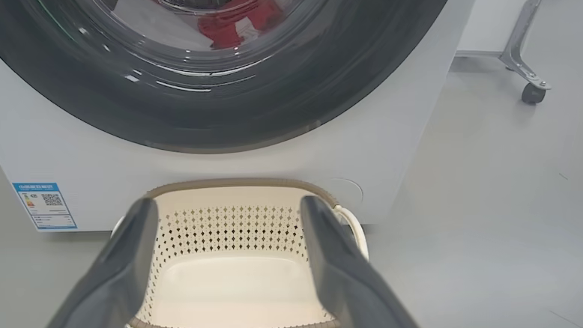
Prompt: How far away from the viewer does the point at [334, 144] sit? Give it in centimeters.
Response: 46.8 centimeters

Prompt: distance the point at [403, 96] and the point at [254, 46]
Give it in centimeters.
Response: 17.7 centimeters

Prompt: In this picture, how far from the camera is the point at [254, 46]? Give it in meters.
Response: 0.423 meters

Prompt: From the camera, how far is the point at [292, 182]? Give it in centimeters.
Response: 49.3 centimeters

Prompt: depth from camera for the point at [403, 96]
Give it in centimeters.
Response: 44.0 centimeters

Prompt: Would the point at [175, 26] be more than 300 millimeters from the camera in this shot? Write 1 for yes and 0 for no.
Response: 1

